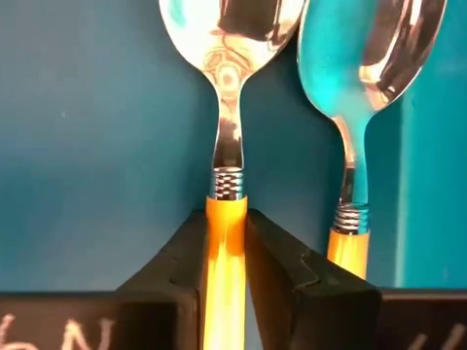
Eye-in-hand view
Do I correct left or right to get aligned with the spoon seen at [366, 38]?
Aligning the TCP with the spoon seen at [366, 38] requires a shift to the right.
